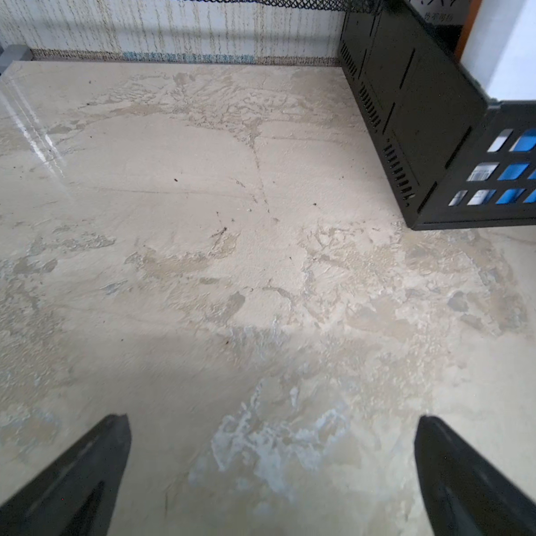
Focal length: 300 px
> how far left-right is the black perforated file holder at (486, 162) relative to the hand
Give it in cm. Round it. Return JSON. Use signs: + is right.
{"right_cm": 13}
> how far do I still have to push forward to be even with the black perforated file holder at (486, 162)
Give it in cm. Round it. Return JSON.
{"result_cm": 12}
